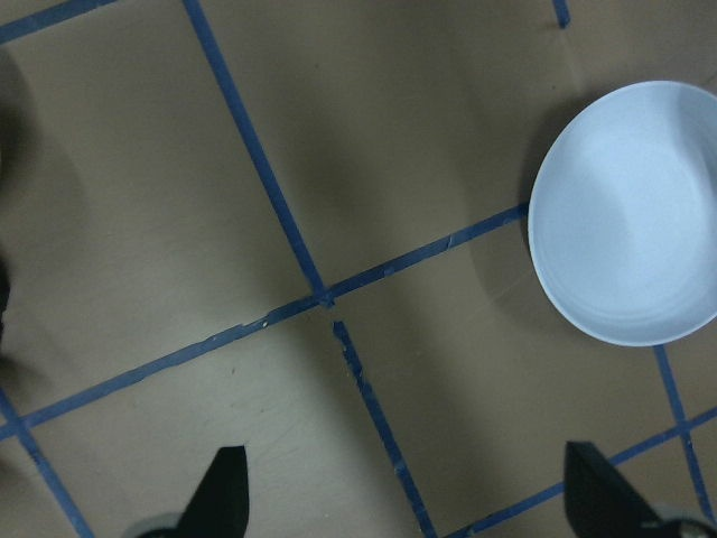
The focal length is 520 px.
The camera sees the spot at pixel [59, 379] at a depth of 14.6in.
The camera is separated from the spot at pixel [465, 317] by 16.0in.
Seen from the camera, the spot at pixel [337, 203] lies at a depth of 14.9in.
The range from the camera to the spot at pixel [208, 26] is 13.6in.
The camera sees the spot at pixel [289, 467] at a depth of 16.1in.
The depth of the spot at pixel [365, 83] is 14.4in.
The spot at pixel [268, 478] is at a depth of 16.0in.
